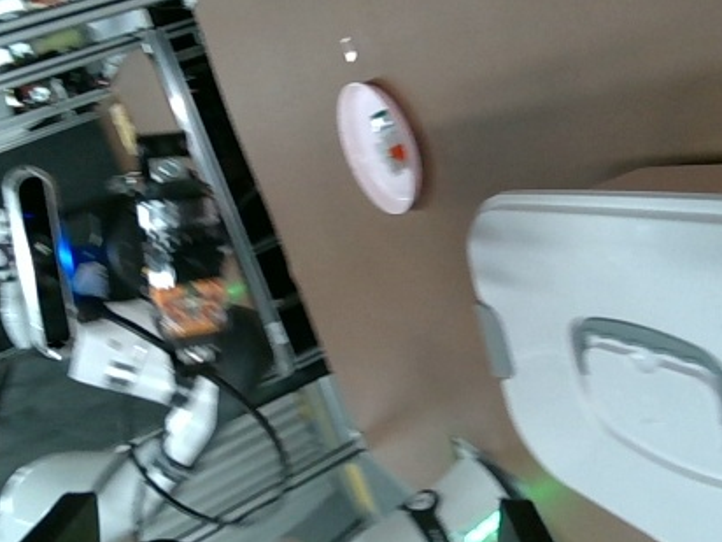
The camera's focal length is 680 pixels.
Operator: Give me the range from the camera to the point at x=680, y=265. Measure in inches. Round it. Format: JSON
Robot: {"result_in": 13}
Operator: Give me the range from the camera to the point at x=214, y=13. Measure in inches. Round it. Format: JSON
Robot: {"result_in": 51}
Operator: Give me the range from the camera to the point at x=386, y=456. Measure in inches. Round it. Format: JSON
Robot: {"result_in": 60}
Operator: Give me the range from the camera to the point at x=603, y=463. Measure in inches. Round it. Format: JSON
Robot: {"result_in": 18}
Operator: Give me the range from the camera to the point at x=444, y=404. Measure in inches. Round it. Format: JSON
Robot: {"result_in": 43}
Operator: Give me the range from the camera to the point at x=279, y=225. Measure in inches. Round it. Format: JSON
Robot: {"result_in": 59}
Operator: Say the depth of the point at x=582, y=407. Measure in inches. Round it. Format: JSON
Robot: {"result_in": 18}
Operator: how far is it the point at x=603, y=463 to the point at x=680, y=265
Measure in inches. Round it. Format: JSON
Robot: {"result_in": 7}
